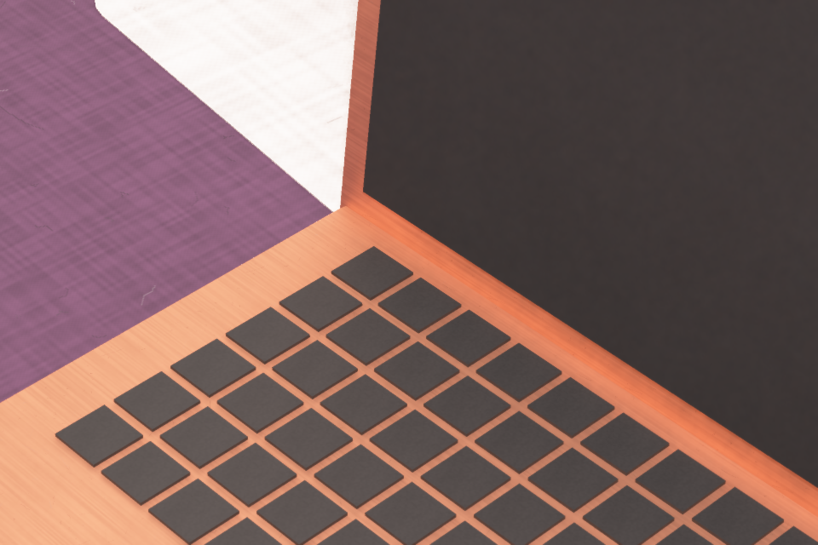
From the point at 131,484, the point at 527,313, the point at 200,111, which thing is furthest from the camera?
the point at 200,111

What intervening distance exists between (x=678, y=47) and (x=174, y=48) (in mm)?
245

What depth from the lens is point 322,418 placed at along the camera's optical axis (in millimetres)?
662

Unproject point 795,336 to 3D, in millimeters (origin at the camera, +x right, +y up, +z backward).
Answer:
(93, -15, -618)

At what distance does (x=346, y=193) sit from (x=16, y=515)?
148 millimetres

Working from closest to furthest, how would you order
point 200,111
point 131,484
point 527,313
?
point 131,484 → point 527,313 → point 200,111

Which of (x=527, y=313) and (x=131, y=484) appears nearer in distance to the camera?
(x=131, y=484)

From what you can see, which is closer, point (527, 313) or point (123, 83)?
point (527, 313)

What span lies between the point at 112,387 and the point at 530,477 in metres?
0.114

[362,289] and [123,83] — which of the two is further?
[123,83]

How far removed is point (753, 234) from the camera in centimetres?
61.7

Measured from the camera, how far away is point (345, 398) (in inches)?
26.28

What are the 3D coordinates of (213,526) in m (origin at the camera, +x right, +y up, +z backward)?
(-0.048, -0.063, -0.632)

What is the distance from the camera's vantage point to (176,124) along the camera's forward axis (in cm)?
78.4

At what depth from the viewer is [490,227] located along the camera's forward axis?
688 mm

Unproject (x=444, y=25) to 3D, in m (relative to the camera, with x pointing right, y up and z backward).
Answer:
(0.009, 0.065, -0.674)

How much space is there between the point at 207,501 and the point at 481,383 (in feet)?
0.269

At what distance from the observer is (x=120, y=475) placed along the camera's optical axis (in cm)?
64.6

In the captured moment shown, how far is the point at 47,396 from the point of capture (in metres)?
0.671

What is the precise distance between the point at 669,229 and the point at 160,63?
0.230 metres

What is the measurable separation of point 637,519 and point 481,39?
0.131 meters

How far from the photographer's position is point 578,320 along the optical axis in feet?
2.211

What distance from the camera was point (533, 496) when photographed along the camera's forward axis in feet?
2.097
